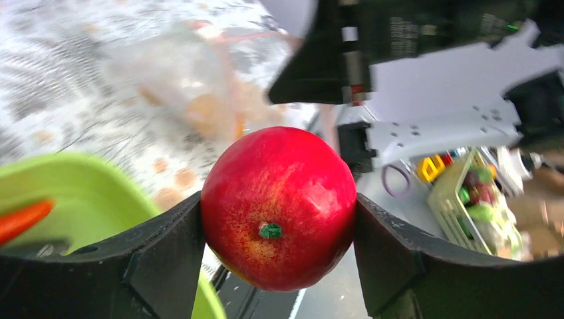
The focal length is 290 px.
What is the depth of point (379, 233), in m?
0.10
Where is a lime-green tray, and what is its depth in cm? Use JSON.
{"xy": [102, 205], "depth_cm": 32.8}
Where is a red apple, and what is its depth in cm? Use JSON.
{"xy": [279, 191], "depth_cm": 11.0}
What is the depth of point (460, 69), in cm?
61.8
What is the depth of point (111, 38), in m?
0.42
